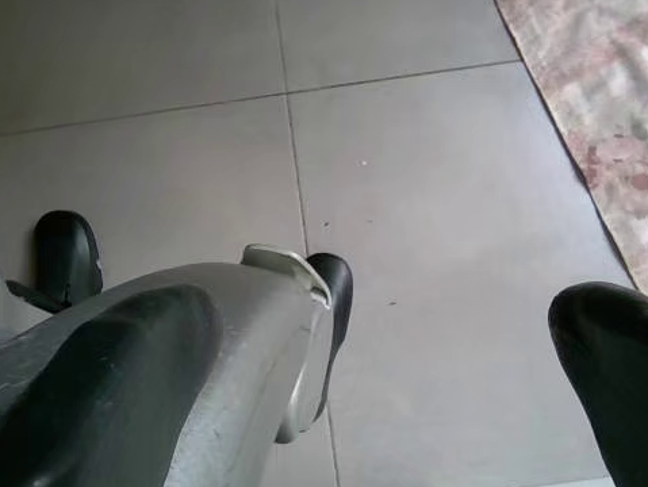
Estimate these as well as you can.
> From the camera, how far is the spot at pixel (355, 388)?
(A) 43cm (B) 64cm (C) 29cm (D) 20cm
B
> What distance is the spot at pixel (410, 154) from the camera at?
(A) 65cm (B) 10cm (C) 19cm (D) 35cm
A
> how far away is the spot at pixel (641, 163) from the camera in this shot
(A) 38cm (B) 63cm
B
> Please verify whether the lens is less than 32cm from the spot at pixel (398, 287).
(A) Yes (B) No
B
